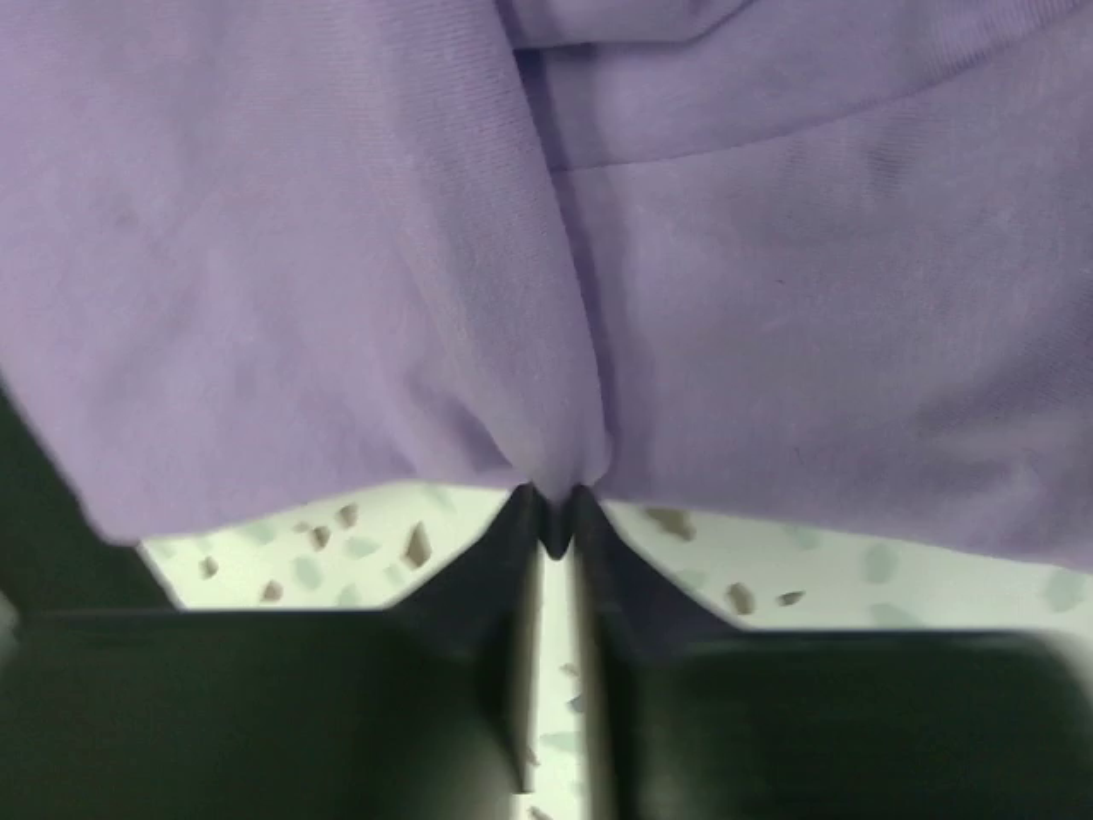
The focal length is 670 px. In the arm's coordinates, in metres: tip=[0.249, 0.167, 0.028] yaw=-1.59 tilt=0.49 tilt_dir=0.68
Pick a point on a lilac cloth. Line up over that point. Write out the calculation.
Lilac cloth: pixel (742, 257)
Going straight down, the gripper lands at: (553, 501)
Gap right in the picture ~ 0.032 m
Gap up in the picture ~ 0.052 m
Picture right, in the arm's axes = (cos(yaw), sin(yaw)) = (cos(-1.59), sin(-1.59)) = (-0.019, -1.000)
Picture up, in the arm's axes = (-sin(yaw), cos(yaw)) = (1.000, -0.019)
Move = gap right * picture right + gap up * picture up = 0.032 * (-0.019, -1.000) + 0.052 * (1.000, -0.019) = (0.051, -0.033) m
Target = tip + move = (0.249, 0.167) + (0.051, -0.033) = (0.300, 0.134) m
Length of the move = sqrt(0.051**2 + (-0.033)**2) = 0.061 m
Lined up already (within 0.02 m)? 0.061 >= 0.02, so no
